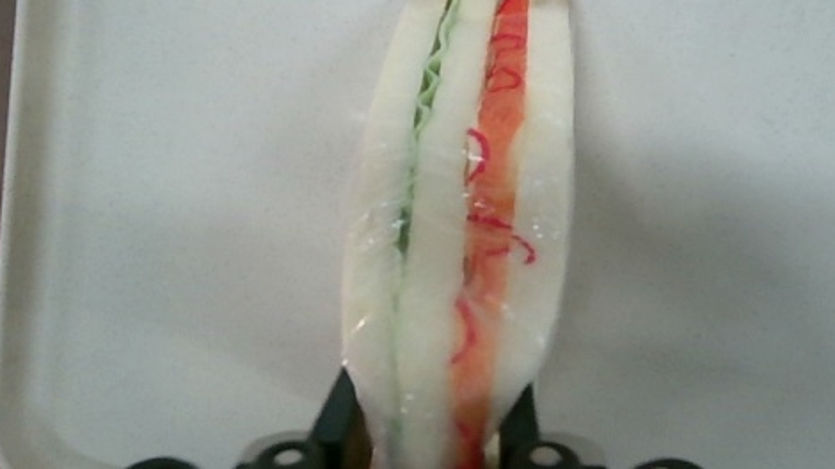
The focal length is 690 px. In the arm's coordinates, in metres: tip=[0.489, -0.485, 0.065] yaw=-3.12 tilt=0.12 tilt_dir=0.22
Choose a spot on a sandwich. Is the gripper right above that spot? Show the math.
Sandwich: at (461, 262)
Spot straight below the gripper: (438, 400)
Error right in the picture ~ 0.008 m
Error up in the picture ~ 0.039 m
Picture right, in the arm's axes = (cos(yaw), sin(yaw)) = (cos(-3.12), sin(-3.12)) = (-1.000, -0.022)
Picture up, in the arm's axes = (-sin(yaw), cos(yaw)) = (0.022, -1.000)
Move = error right * picture right + error up * picture up = 0.008 * (-1.000, -0.022) + 0.039 * (0.022, -1.000) = (-0.007, -0.039) m
Target = tip + move = (0.489, -0.485) + (-0.007, -0.039) = (0.482, -0.524) m
Length of the move = sqrt((-0.007)**2 + (-0.039)**2) = 0.040 m
Lined up (within 0.02 m)? 0.040 >= 0.02, so no
